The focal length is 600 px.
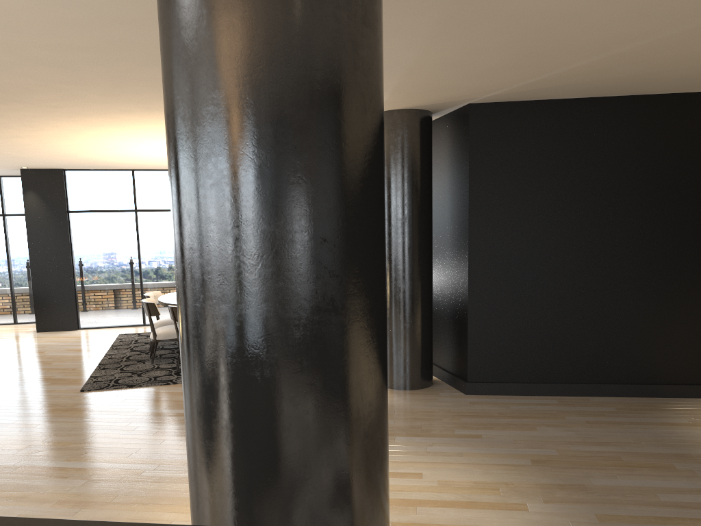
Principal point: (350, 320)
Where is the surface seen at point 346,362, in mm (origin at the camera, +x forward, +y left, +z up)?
(2249, 17, -155)

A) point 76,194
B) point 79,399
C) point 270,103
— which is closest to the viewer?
point 270,103

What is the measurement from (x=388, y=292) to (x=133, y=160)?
5.31 metres

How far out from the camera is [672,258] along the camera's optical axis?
5.47 metres

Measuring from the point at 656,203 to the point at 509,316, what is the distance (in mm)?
1623

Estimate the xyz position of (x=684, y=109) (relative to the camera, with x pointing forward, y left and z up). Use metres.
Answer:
(5.28, -2.91, 1.85)

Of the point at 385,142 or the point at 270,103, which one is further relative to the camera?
the point at 385,142

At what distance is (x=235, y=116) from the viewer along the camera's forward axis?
1962 millimetres

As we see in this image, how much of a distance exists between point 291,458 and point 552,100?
4.54 metres

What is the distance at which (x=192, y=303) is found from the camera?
2089 mm

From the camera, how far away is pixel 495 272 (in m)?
5.70

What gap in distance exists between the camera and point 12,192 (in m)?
11.1

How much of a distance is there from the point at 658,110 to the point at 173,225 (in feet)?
15.9

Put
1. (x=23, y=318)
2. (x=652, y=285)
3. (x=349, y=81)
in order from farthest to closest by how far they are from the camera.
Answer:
(x=23, y=318)
(x=652, y=285)
(x=349, y=81)

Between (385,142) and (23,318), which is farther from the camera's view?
(23,318)

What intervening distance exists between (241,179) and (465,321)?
4155 mm

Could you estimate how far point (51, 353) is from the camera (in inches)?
335

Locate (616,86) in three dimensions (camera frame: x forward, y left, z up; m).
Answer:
(4.99, -2.19, 1.93)

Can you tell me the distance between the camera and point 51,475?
4.14 metres

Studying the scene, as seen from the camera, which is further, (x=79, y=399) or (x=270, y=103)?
(x=79, y=399)

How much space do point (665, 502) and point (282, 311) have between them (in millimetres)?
2758

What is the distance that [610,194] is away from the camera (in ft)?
17.9

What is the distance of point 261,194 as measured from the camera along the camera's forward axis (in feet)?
6.61
